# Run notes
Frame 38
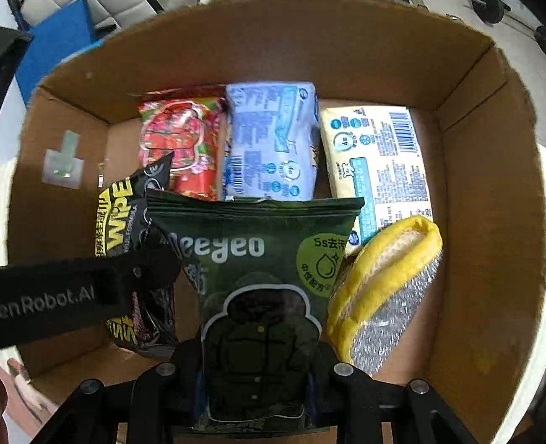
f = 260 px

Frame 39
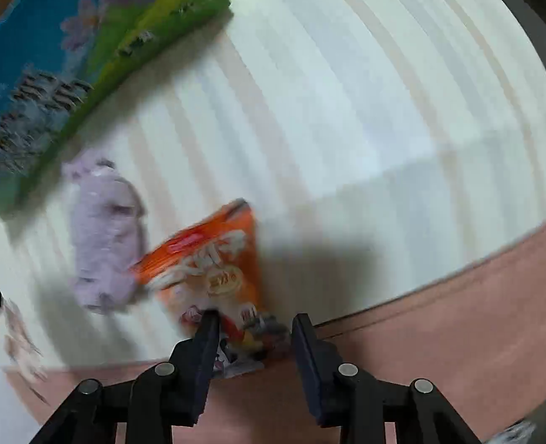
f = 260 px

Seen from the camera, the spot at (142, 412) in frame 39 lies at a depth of 46 mm.
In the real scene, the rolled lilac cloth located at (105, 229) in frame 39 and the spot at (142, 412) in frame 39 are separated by 130 mm, point to point.
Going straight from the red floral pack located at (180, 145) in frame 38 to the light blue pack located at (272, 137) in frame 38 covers 66 mm.
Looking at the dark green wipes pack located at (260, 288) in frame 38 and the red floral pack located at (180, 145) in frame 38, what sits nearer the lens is the dark green wipes pack.
